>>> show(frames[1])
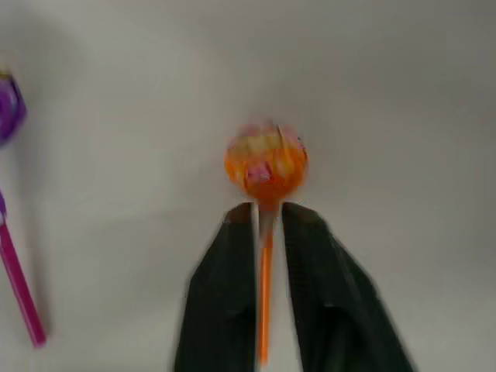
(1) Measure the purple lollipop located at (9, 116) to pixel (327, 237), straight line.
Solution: about 11.2 cm
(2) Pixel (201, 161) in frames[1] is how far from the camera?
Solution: about 11.2 cm
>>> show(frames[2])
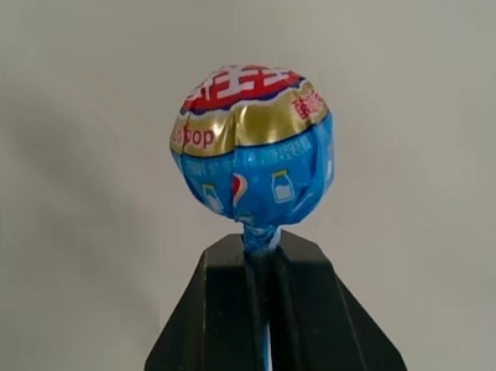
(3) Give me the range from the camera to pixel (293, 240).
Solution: about 8.9 cm
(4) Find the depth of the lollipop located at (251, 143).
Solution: about 7.8 cm
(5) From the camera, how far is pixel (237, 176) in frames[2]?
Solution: about 7.8 cm
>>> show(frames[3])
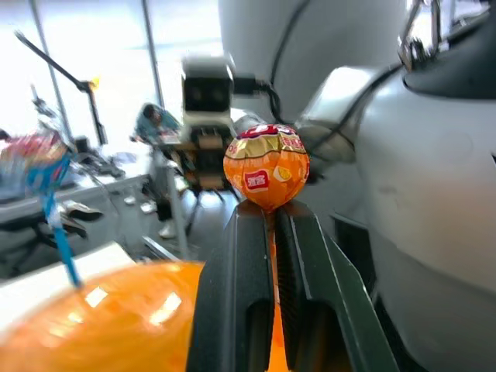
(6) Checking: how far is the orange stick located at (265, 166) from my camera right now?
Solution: about 8.8 cm
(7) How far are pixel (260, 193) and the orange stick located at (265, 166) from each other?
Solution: about 0.8 cm
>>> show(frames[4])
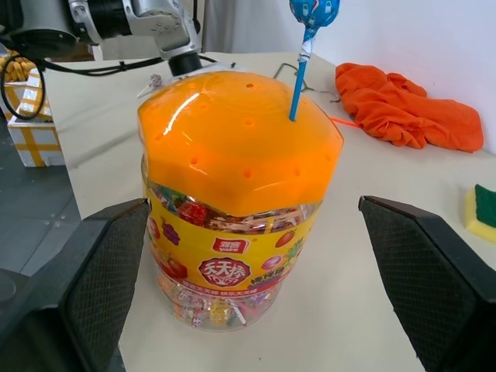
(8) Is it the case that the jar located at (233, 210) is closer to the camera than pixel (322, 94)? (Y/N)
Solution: Y
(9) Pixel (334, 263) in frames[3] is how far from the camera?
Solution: about 6.8 cm
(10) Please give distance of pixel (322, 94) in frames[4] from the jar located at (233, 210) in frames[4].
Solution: about 64.2 cm
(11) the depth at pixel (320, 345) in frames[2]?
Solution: about 6.6 cm
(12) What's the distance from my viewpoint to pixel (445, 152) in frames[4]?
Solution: about 61.0 cm
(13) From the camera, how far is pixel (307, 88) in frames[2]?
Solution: about 8.4 cm
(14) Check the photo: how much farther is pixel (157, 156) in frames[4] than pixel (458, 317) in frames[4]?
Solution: about 11.4 cm
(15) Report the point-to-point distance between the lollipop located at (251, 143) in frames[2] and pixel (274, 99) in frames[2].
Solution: about 0.9 cm
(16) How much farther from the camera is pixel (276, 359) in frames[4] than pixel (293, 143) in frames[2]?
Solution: 18.5 cm
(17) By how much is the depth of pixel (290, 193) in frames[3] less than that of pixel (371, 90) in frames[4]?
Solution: 53.1 cm
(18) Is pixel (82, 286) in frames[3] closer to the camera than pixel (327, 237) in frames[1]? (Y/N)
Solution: N
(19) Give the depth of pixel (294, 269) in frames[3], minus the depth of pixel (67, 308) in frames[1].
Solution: -4.9 cm
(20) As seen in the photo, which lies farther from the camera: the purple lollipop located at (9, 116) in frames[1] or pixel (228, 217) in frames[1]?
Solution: the purple lollipop located at (9, 116) in frames[1]
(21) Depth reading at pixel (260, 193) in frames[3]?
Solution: about 8.9 cm
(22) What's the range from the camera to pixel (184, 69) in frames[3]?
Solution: about 26.8 cm
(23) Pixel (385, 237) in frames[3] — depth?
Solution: about 26.8 cm
